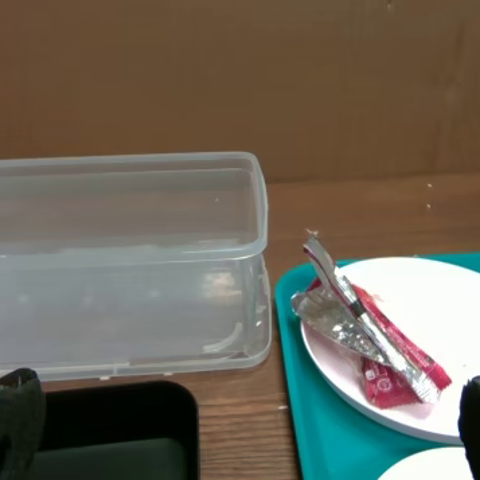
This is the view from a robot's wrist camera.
Suppose I mirror this picture across its horizontal axis. Would the white plate seen at (436, 297) then appear on the right or left?
right

To drag the teal tray seen at (350, 448) toward the middle of the image, which side of it do you hold, left or right?
left

Turning the camera which way, left or right, would fail to move the teal tray seen at (350, 448) toward the centre of the frame?
left

Hooking the white plate seen at (436, 297) and towing it rightward across the picture would take it which way, away from the centre or toward the centre?
away from the centre

